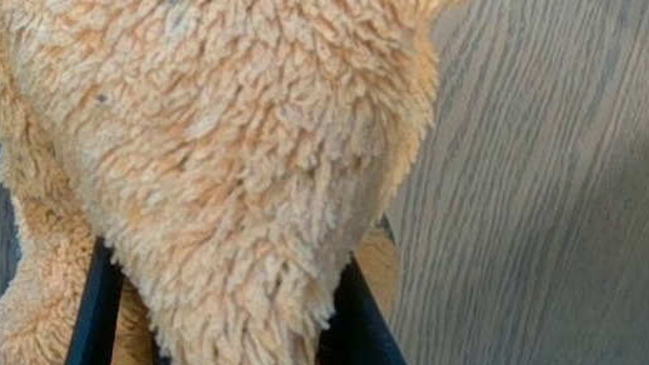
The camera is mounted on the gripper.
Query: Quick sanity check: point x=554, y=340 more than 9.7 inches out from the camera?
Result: Yes
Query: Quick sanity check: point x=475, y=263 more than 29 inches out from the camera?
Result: No
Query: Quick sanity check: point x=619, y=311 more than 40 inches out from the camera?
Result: No
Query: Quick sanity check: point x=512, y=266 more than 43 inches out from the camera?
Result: No
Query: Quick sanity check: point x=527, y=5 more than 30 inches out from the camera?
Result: No
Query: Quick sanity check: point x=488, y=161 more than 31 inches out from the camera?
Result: No
